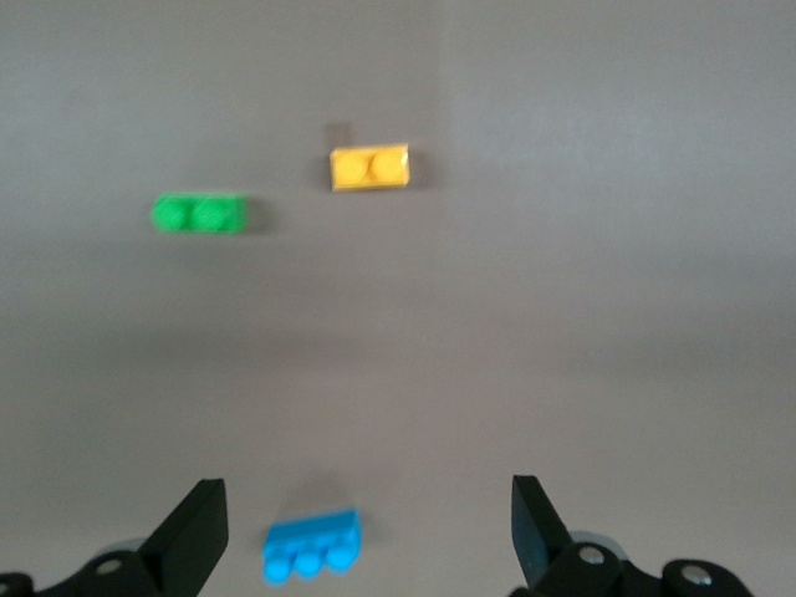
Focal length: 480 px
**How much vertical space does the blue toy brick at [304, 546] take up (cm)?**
5.3 cm

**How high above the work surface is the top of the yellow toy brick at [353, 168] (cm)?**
4.7 cm

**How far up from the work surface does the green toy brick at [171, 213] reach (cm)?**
5.4 cm

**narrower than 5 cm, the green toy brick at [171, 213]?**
Yes

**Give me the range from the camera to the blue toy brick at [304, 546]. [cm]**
48.4 cm

